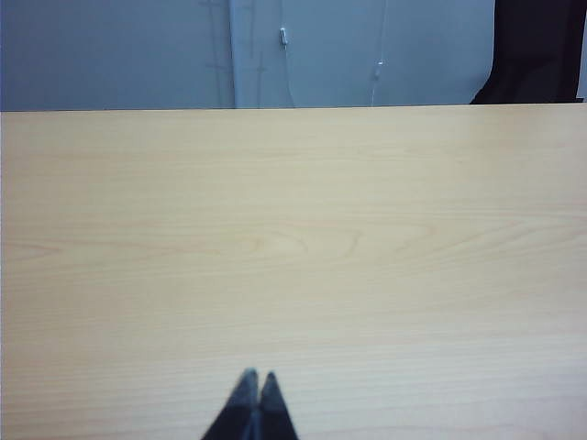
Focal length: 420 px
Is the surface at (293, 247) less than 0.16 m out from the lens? nope
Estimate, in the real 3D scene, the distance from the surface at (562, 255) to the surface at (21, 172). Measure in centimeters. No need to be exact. around 58 cm
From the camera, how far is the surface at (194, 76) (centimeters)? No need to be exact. around 192 cm
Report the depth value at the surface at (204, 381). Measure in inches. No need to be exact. around 10 in
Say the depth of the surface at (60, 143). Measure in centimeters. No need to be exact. around 57 cm
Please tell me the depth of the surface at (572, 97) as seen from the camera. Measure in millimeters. around 1329 mm
